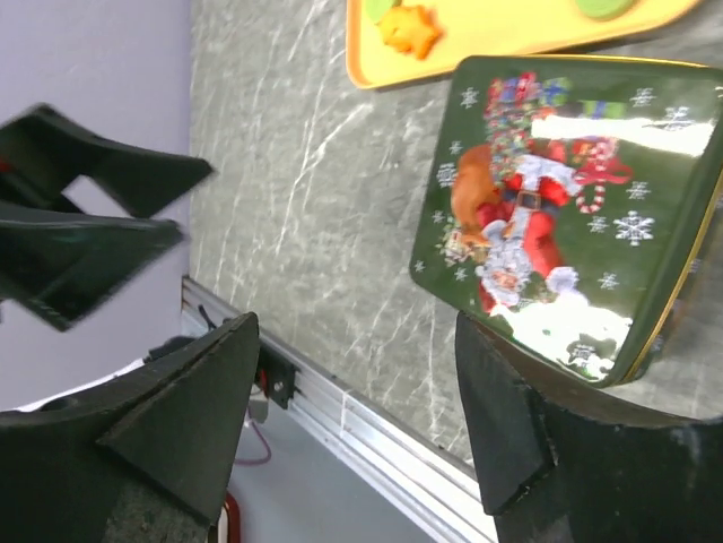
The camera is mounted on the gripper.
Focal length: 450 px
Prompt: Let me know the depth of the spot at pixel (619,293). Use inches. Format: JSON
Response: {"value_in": 9.1}

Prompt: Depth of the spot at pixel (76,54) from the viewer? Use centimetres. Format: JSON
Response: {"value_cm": 66.2}

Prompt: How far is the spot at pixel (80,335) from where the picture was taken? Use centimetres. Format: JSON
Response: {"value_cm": 76.7}

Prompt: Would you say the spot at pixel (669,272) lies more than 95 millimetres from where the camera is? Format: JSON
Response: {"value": true}

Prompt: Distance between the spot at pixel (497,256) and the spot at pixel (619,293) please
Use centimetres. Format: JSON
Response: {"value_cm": 7.8}

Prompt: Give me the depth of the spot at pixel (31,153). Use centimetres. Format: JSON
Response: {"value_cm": 28.4}

